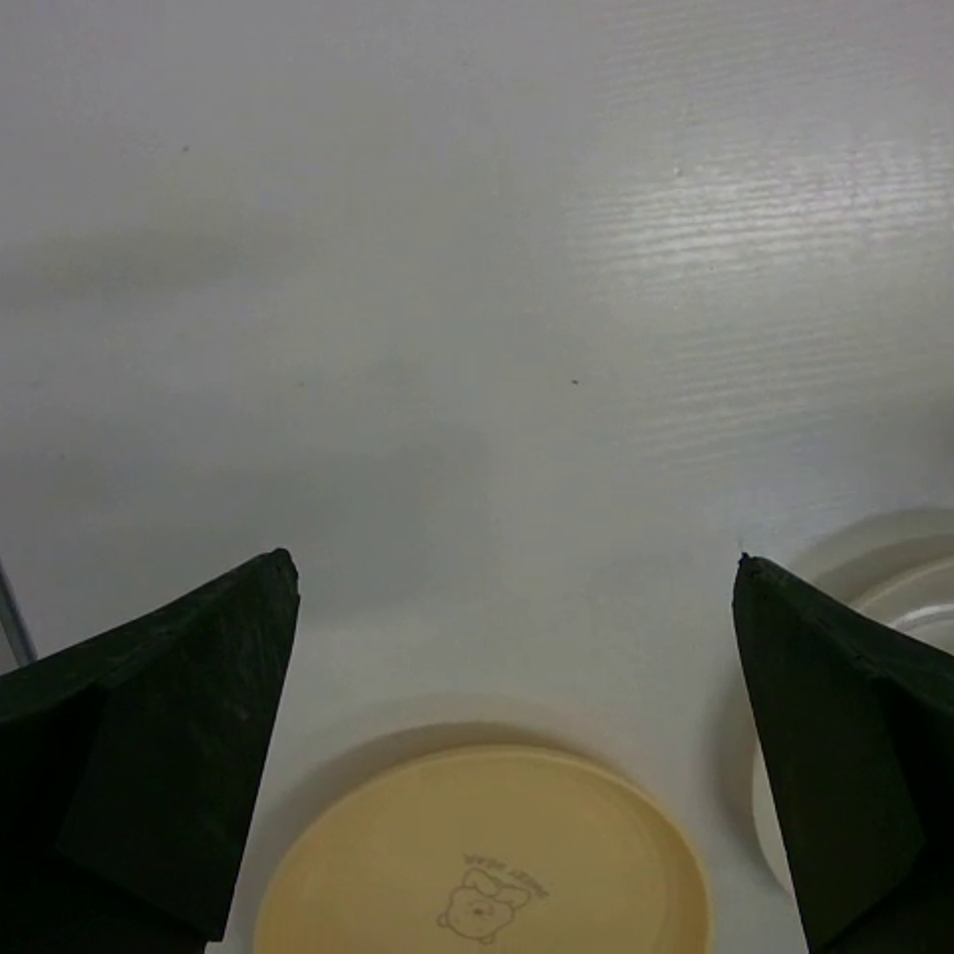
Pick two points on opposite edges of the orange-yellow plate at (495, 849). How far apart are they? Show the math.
Real span ~ 17.2 cm
Edges: (291, 849), (690, 849)
Apparent span = 690 - 291 = 399 px
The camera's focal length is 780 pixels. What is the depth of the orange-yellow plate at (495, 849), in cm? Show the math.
Depth = focal length * real span / apparent span = 780 * 17.2 / 399 = 33.6 cm
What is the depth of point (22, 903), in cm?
7.1
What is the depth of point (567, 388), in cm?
30.0
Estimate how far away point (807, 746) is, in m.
0.108
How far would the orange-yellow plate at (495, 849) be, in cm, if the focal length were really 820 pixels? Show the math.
Depth = focal length * real span / apparent span = 820 * 17.2 / 399 = 35.3 cm
